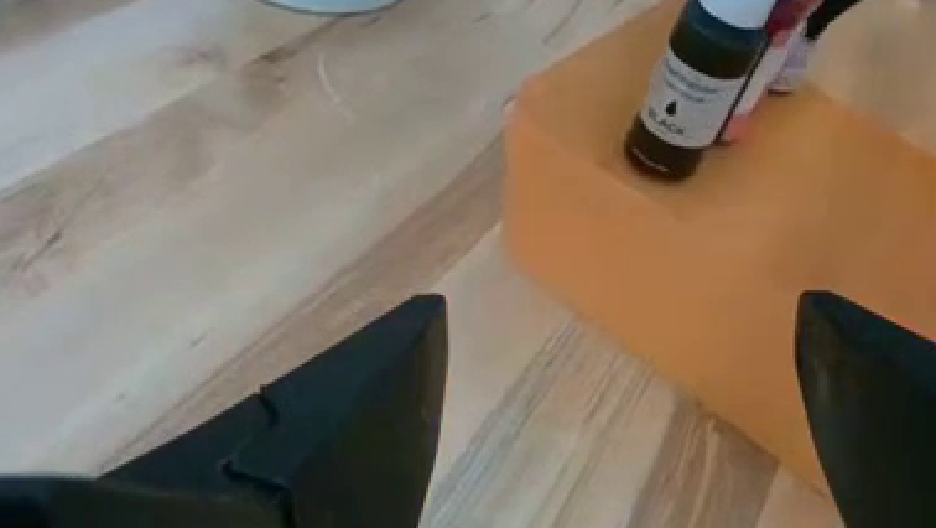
| the dark food coloring bottle located at <716, 35> fingertip range (centimetres) | 23 |
